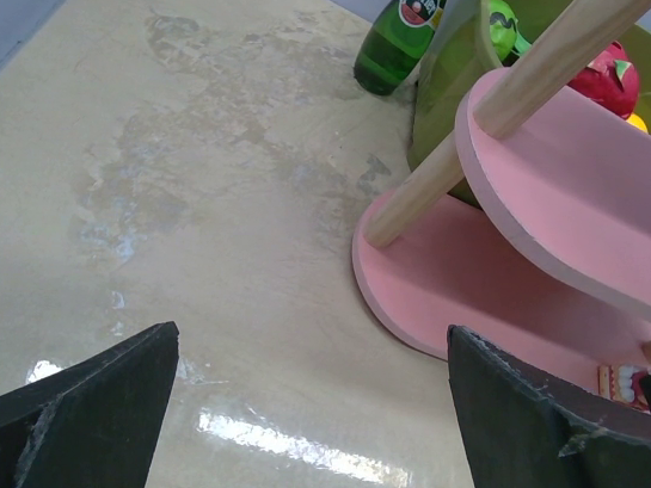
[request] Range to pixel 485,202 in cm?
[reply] around 28.0 centimeters
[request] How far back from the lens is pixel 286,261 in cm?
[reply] around 42.2 centimeters
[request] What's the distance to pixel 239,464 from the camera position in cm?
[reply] around 33.1 centimeters
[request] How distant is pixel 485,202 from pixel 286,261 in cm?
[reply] around 19.8 centimeters
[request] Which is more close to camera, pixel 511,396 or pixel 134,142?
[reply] pixel 511,396
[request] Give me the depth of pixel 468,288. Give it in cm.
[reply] around 45.3 centimeters
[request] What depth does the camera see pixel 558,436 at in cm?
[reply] around 7.4 centimeters
